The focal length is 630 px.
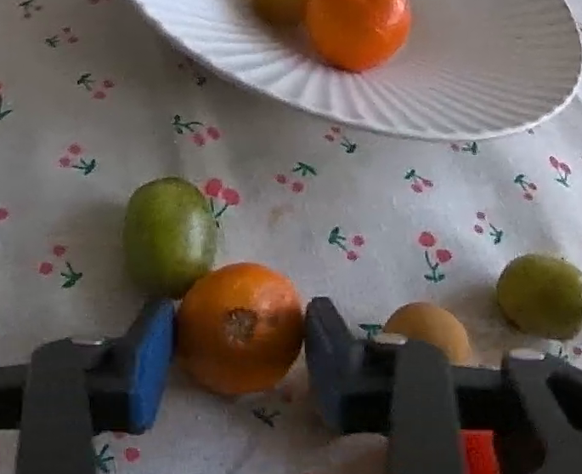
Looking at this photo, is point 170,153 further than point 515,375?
Yes

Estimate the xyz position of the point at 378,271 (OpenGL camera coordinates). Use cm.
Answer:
(2.9, -1.2, -20.9)

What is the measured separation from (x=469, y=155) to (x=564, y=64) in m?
0.057

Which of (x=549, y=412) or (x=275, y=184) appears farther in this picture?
(x=275, y=184)

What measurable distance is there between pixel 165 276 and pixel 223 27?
10.2cm

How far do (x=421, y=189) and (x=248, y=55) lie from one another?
81 mm

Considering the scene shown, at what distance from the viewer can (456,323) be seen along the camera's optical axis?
7.11 inches

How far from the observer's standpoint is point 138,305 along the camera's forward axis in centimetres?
17.7

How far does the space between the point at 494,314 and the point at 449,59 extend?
117mm

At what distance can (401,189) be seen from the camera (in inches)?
9.07

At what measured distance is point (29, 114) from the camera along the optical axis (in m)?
0.204

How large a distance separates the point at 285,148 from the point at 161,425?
0.110 metres

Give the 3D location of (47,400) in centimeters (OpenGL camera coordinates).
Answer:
(-3.4, -2.4, -8.2)

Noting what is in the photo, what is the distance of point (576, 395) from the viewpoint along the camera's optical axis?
0.289 feet

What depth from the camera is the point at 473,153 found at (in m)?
0.250

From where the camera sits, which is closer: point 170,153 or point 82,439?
point 82,439

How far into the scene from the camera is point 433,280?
0.212 m

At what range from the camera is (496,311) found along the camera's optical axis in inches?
8.30

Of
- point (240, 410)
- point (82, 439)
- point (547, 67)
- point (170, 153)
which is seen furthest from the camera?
point (547, 67)

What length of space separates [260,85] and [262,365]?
0.085m

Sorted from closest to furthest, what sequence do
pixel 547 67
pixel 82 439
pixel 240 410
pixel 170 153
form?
pixel 82 439, pixel 240 410, pixel 170 153, pixel 547 67

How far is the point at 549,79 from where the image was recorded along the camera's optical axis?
0.770 ft

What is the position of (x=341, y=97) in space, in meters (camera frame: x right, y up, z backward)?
(0.017, 0.046, -0.208)
